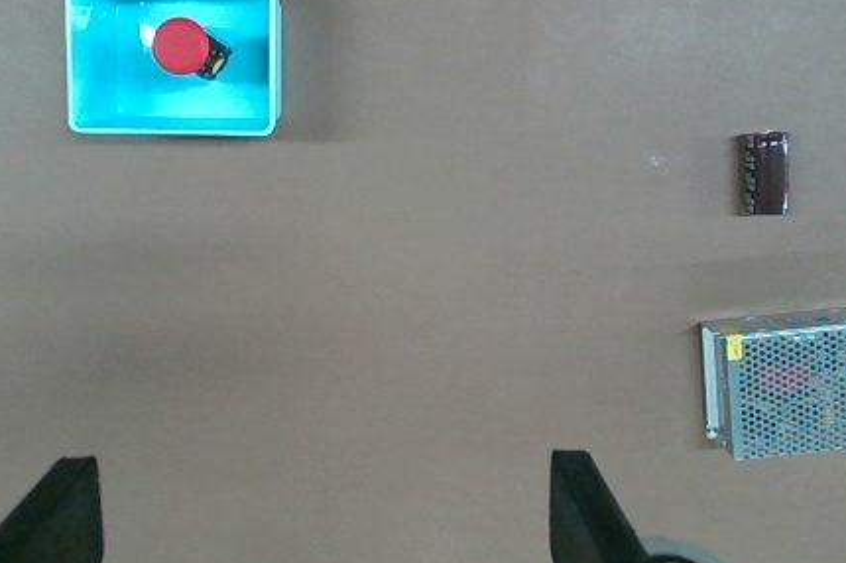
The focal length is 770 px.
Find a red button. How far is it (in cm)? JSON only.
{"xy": [181, 42], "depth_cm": 50.9}
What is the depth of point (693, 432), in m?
0.612
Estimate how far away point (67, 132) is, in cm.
60.0
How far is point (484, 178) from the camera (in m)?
0.595
